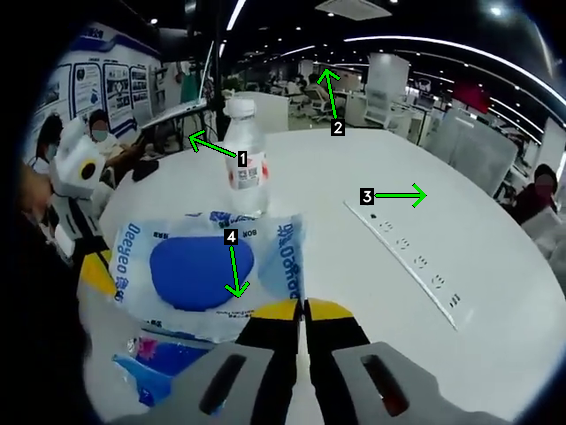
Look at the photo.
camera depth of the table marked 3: 39 cm
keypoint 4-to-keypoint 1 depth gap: 137 cm
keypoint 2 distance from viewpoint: 409 cm
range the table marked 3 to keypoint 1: 195 cm
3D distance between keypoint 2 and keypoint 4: 585 cm
